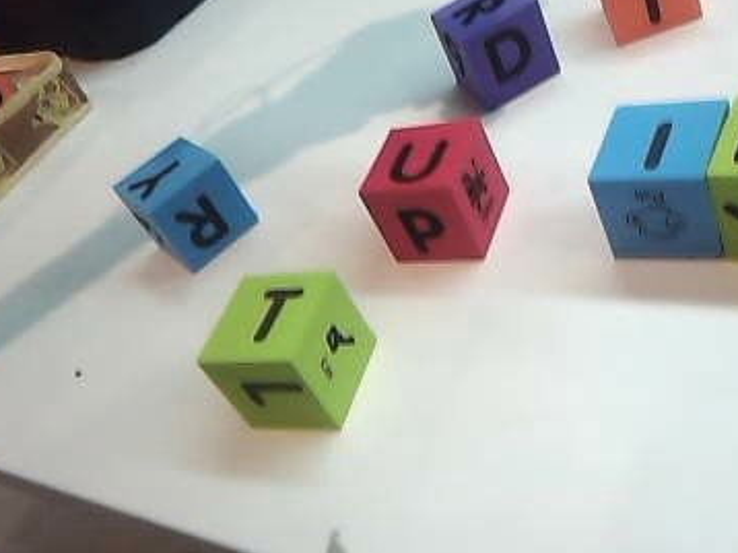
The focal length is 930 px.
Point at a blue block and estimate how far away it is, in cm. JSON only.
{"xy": [648, 176], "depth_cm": 38.7}
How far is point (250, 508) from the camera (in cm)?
40.4
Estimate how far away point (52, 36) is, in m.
0.85
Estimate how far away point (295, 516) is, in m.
0.39
